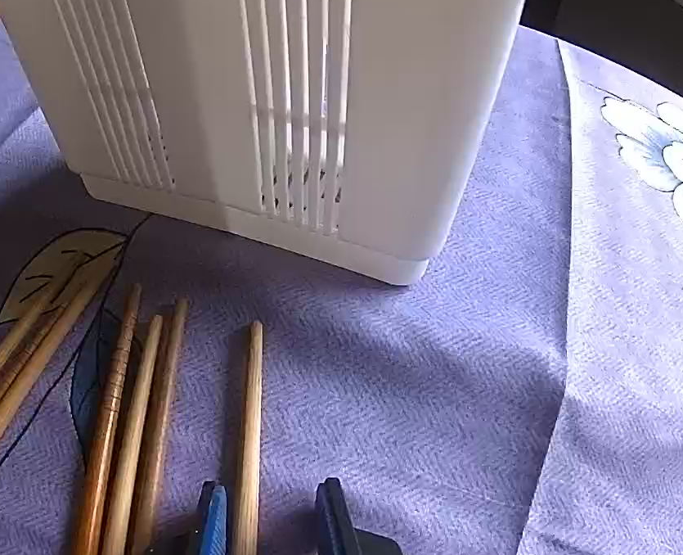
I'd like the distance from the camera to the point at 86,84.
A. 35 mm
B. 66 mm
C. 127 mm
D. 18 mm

C. 127 mm

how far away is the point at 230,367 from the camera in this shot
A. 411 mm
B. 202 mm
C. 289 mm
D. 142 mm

D. 142 mm

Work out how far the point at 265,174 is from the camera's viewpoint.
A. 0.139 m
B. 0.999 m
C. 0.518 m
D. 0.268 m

A. 0.139 m

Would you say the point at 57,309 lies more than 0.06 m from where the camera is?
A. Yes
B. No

A. Yes

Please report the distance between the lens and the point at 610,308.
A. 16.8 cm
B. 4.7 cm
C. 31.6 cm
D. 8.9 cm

A. 16.8 cm

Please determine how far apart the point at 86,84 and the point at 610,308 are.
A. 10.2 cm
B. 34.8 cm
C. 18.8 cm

C. 18.8 cm

